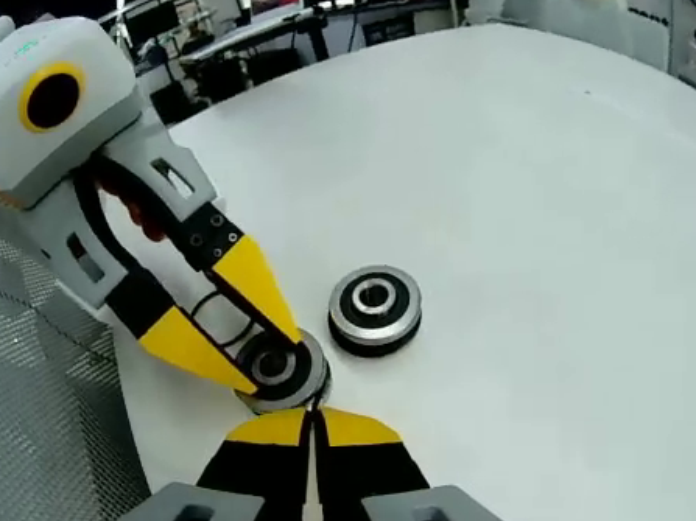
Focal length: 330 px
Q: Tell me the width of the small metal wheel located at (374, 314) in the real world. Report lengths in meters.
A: Just about 0.041 meters.
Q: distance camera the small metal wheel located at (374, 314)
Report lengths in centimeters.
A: 13.9 centimeters or so.
